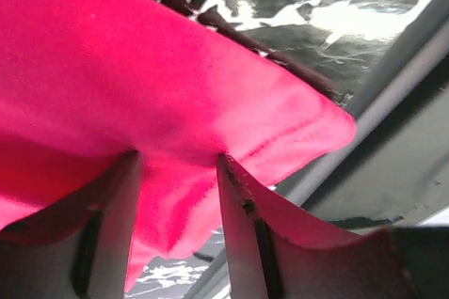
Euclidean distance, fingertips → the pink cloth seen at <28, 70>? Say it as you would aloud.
Seven centimetres

